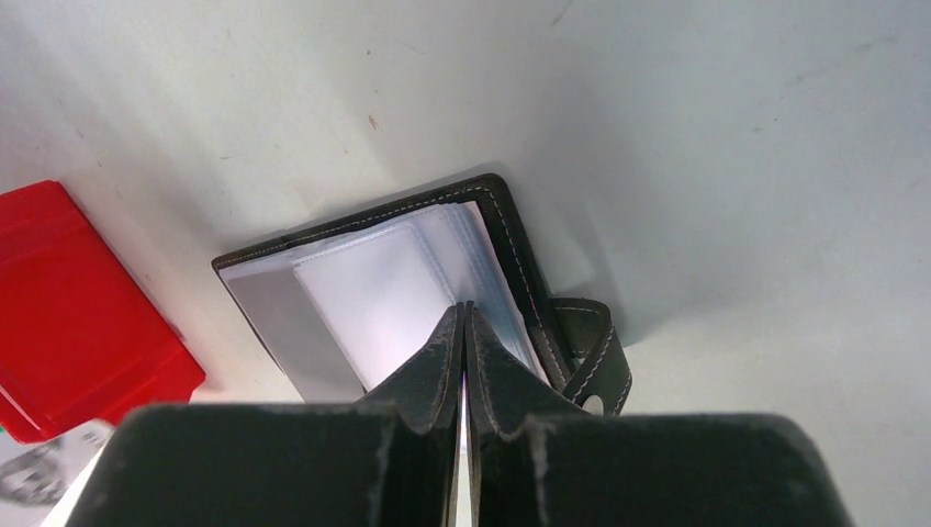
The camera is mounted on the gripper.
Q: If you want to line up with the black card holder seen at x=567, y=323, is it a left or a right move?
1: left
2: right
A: 2: right
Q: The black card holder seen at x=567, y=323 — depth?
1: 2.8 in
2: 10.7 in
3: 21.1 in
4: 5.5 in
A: 4: 5.5 in
